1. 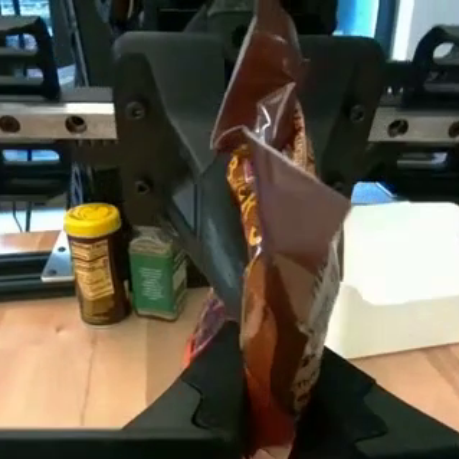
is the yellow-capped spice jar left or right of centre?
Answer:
left
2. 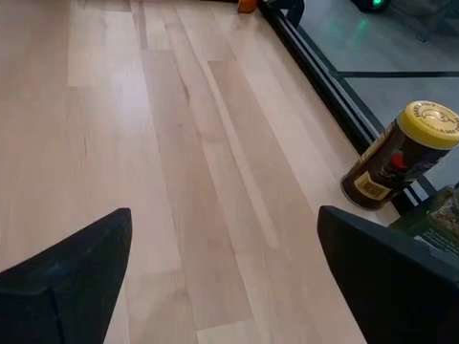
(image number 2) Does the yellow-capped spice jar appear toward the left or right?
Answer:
right
